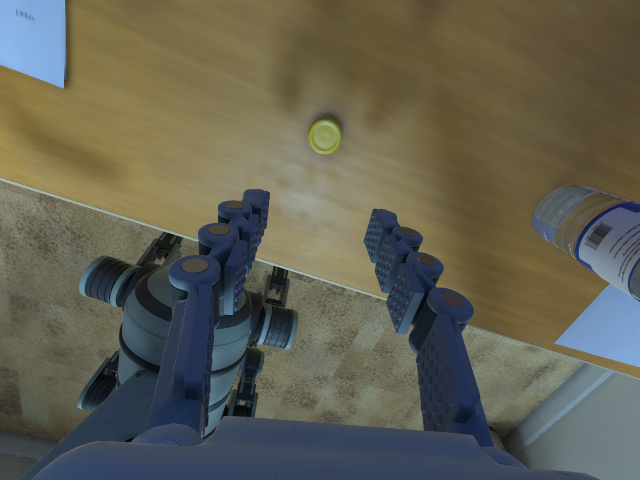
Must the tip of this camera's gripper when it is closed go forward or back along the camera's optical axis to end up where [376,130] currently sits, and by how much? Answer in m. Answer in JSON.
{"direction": "forward", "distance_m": 0.118}

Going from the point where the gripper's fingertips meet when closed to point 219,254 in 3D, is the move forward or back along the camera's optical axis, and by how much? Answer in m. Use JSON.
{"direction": "back", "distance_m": 0.049}

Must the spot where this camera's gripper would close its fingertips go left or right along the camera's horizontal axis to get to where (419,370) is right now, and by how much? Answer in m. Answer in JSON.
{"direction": "right", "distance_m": 0.033}

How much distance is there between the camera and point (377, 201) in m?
0.298

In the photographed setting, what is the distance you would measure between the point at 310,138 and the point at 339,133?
0.085 ft

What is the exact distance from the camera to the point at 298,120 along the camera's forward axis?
0.865 ft

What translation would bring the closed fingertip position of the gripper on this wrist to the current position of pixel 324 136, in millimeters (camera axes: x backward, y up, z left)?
(-108, 88, -4)

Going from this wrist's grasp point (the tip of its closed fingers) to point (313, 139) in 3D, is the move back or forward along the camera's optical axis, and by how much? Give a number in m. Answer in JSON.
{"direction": "forward", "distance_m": 0.109}

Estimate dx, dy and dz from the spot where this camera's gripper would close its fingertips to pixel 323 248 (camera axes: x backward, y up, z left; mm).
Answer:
(-172, -13, -4)

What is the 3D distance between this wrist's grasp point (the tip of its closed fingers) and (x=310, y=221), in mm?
159

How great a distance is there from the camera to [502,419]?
1666 millimetres

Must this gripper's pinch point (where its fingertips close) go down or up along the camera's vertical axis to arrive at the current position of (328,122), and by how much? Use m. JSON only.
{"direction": "up", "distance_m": 0.098}

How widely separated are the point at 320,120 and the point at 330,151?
0.028 metres

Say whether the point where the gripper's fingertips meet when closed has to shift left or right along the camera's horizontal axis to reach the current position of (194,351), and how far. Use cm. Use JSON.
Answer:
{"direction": "left", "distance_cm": 2.8}

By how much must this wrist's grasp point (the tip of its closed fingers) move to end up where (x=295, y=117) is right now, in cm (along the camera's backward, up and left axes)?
(-11.3, 10.7, 2.2)

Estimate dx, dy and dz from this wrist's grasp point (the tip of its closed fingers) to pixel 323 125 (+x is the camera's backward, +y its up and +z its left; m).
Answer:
(-0.104, 0.096, -0.003)

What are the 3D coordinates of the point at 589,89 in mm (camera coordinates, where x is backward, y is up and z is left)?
(-254, 132, -236)

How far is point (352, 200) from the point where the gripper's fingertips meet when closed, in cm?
15.6

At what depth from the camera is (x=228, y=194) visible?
29.4 centimetres

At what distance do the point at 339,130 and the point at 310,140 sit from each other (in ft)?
0.088
